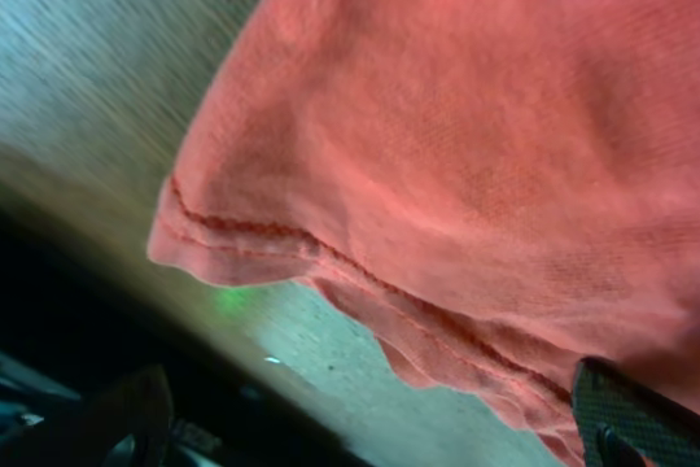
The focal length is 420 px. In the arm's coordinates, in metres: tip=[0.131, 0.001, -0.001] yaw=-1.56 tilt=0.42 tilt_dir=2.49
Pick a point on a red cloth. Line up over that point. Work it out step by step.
Red cloth: pixel (498, 164)
Spot straight below the gripper: (385, 345)
Offset right in the image ≈ 0.016 m
Offset up in the image ≈ 0.057 m
Image right, in the arm's axes = (cos(yaw), sin(yaw)) = (cos(-1.56), sin(-1.56)) = (0.011, -1.000)
Image up, in the arm's axes = (-sin(yaw), cos(yaw)) = (1.000, 0.011)
Move = offset right * image right + offset up * image up = 0.016 * (0.011, -1.000) + 0.057 * (1.000, 0.011) = (0.057, -0.015) m
New position = tip + move = (0.131, 0.001) + (0.057, -0.015) = (0.188, -0.014) m
Length of the move = sqrt(0.057^2 + (-0.015)^2) = 0.059 m
Lined up before moving (within 0.02 m)? 0.059 >= 0.02, so no
